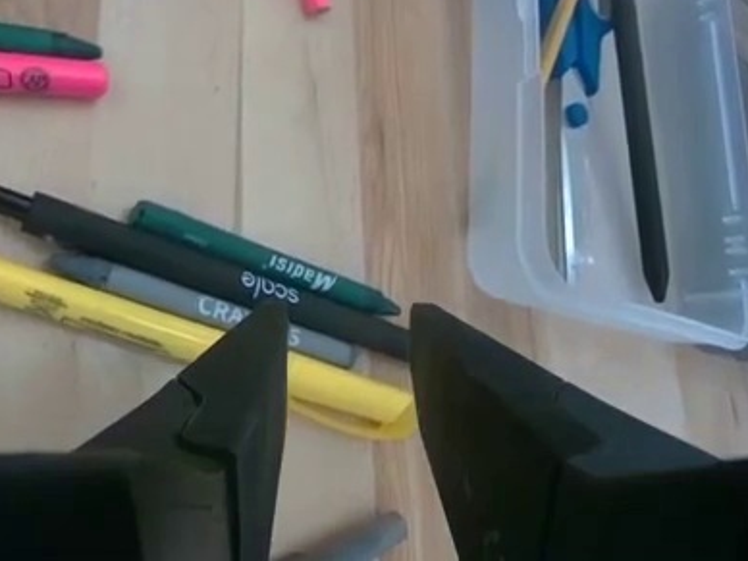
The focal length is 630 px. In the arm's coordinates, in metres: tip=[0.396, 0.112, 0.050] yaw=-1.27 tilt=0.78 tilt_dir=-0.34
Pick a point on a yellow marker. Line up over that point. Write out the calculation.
Yellow marker: pixel (155, 330)
Going straight down, the gripper lands at: (201, 340)
Gap right in the picture ≈ -0.015 m
Gap up in the picture ≈ 0.002 m
Picture right, in the arm's axes = (cos(yaw), sin(yaw)) = (cos(-1.27), sin(-1.27)) = (0.296, -0.955)
Picture up, in the arm's axes = (-sin(yaw), cos(yaw)) = (0.955, 0.296)
Move = gap right × picture right + gap up × picture up = -0.015 × (0.296, -0.955) + 0.002 × (0.955, 0.296) = (-0.003, 0.015) m
Target = tip + move = (0.396, 0.112) + (-0.003, 0.015) = (0.393, 0.127) m
Distance to move = √((-0.003)² + 0.015²) = 0.015 m
Already lined up (within 0.02 m)? 0.015 < 0.02, so yes
